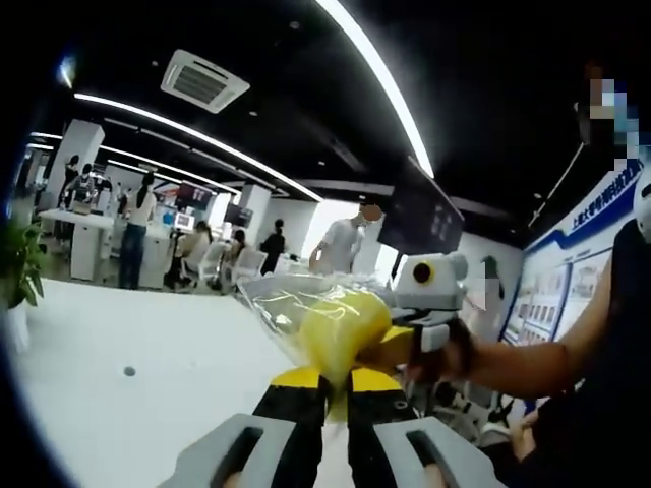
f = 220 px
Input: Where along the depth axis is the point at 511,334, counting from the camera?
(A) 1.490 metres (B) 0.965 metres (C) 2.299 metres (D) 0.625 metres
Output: C
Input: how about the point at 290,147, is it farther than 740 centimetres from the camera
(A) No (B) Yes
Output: A
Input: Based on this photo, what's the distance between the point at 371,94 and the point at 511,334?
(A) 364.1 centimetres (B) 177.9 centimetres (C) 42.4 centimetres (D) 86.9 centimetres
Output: A
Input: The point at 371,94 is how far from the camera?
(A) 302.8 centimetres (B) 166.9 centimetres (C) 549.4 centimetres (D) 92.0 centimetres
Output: B
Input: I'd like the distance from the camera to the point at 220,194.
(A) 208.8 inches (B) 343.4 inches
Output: A
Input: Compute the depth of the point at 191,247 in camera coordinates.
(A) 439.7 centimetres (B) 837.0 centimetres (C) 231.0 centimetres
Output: C
